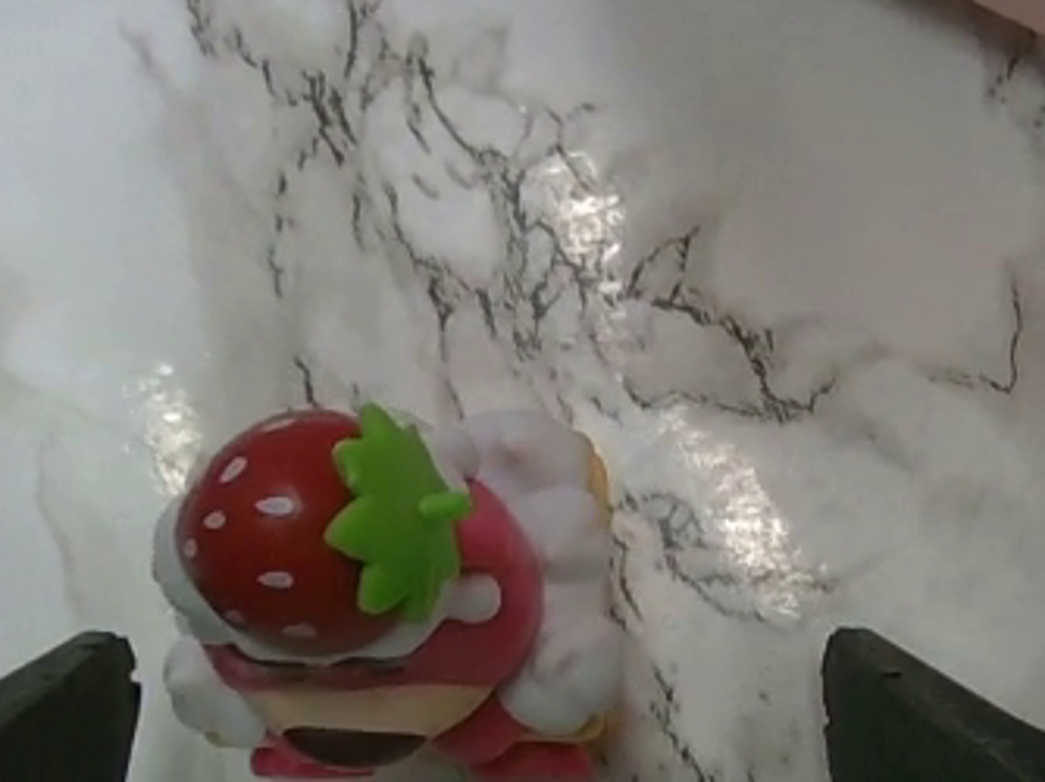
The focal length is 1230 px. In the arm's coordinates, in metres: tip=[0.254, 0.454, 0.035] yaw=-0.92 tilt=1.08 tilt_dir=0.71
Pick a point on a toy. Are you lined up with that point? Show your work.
Toy: pixel (383, 586)
Where the gripper would land, going straight down: (471, 663)
Error right in the picture ≈ 0.001 m
Error up in the picture ≈ 0.003 m
Picture right, in the arm's axes = (cos(yaw), sin(yaw)) = (cos(-0.92), sin(-0.92)) = (0.606, -0.796)
Picture up, in the arm's axes = (-sin(yaw), cos(yaw)) = (0.796, 0.606)
Move = error right × picture right + error up × picture up = 0.001 × (0.606, -0.796) + 0.003 × (0.796, 0.606) = (0.003, 0.001) m
Target = tip + move = (0.254, 0.454) + (0.003, 0.001) = (0.257, 0.455) m
Distance to move = √(0.003² + 0.001²) = 0.003 m
Lined up (within 0.02 m)? 0.003 < 0.02, so yes
